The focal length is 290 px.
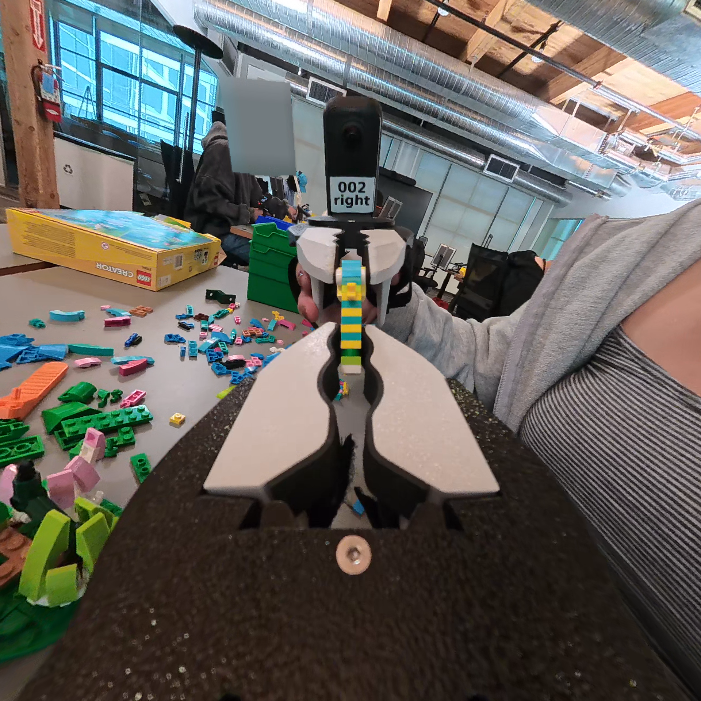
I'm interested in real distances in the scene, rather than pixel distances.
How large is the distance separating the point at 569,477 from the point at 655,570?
0.214 ft

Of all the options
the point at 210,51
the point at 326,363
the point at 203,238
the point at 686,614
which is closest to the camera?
the point at 326,363

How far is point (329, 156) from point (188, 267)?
405mm

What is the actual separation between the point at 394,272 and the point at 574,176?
645.7 centimetres

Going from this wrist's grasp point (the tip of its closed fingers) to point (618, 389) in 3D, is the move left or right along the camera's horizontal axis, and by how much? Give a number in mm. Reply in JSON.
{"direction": "right", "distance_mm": 211}

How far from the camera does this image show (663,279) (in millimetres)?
245

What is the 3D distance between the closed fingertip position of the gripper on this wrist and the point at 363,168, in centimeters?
17.2

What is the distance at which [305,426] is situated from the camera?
0.078 m

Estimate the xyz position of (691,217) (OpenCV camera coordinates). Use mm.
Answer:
(290, -113, 250)

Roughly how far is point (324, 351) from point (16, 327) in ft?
1.137

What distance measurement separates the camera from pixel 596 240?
294mm

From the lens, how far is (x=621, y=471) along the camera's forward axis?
202mm

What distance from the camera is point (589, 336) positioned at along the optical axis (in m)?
0.269

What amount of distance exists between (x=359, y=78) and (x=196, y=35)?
262.4cm

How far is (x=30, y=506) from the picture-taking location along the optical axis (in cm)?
11.5

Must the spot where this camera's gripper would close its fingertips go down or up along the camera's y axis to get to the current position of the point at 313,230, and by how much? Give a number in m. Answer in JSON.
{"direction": "up", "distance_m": 0.078}

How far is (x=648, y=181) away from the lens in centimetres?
430.8

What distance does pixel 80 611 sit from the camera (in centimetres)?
4.6

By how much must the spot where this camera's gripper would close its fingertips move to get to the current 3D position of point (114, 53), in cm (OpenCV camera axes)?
(-315.4, -397.0, 379.2)

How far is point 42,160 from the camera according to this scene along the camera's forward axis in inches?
99.27

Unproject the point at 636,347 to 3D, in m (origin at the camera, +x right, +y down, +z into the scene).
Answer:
(0.232, -0.003, 0.238)

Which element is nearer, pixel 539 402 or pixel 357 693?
pixel 357 693

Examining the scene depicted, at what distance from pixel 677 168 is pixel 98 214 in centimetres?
649.3

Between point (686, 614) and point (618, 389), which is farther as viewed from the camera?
point (618, 389)

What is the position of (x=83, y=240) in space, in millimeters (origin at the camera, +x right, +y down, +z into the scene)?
(-372, -153, 410)

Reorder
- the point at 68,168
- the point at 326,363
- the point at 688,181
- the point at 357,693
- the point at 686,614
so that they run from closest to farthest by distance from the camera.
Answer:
the point at 357,693
the point at 326,363
the point at 686,614
the point at 68,168
the point at 688,181

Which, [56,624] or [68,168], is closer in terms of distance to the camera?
[56,624]
